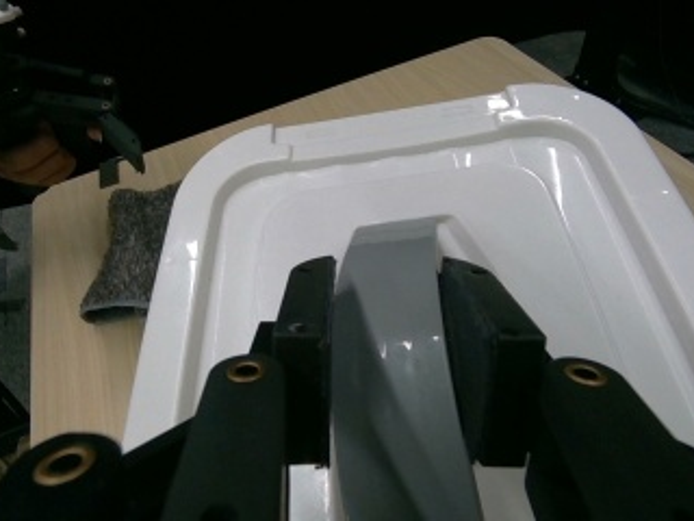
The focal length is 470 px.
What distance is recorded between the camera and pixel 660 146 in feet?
1.506

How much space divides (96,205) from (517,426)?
1.703 feet

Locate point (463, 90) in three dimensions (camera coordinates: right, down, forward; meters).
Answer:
(0.136, -0.201, 0.556)

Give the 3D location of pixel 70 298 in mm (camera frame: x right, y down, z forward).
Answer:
(-247, 34, 416)

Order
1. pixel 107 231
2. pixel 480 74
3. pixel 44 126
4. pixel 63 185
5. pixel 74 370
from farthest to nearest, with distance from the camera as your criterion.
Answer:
pixel 480 74
pixel 63 185
pixel 107 231
pixel 74 370
pixel 44 126

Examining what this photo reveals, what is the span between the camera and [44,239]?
469 millimetres

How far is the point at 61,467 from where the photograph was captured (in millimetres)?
57

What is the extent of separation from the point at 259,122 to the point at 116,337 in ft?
0.978

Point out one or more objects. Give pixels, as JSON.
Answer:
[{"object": "grey handle", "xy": [402, 326]}]

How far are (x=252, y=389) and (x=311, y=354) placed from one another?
11mm

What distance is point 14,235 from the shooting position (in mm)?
1506

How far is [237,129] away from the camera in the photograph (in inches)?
21.77

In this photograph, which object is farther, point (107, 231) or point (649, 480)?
point (107, 231)

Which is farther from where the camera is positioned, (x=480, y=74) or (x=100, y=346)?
(x=480, y=74)

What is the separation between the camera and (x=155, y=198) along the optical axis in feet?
1.480

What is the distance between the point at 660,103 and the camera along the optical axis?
4.985ft

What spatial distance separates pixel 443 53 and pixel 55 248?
1.671ft

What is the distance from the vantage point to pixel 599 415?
0.196 feet
